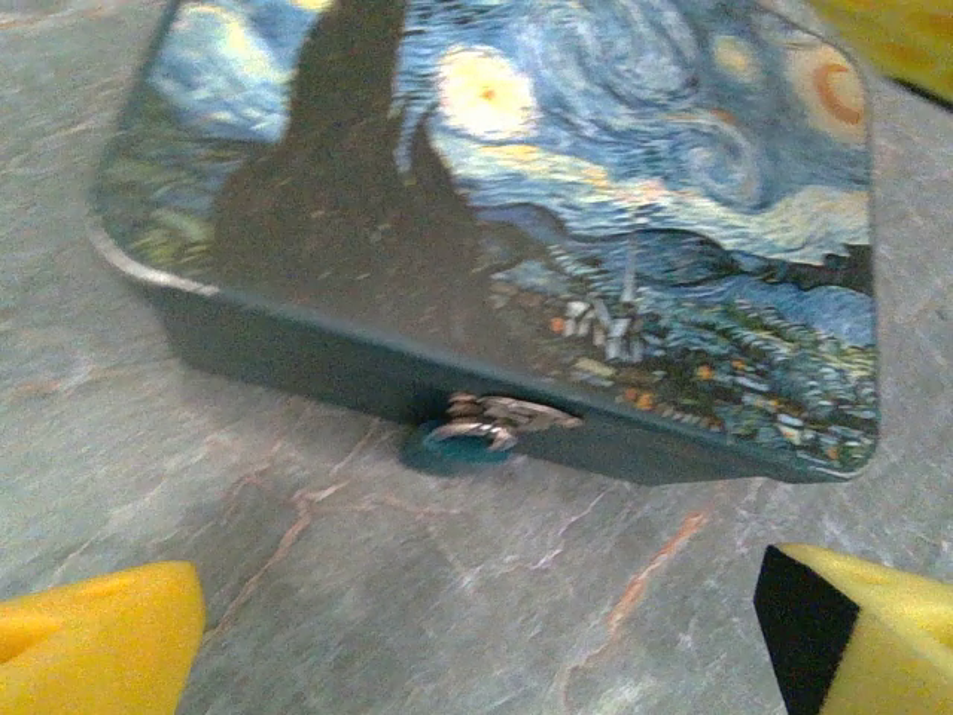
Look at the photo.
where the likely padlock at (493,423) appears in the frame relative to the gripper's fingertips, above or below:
Above.
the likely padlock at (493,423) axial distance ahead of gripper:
4.6 cm.
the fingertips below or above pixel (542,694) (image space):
Above.
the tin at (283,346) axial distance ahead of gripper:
3.7 cm.
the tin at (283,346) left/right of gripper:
Left.
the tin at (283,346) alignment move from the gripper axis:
Left: 3.9 cm; up: 2.3 cm.
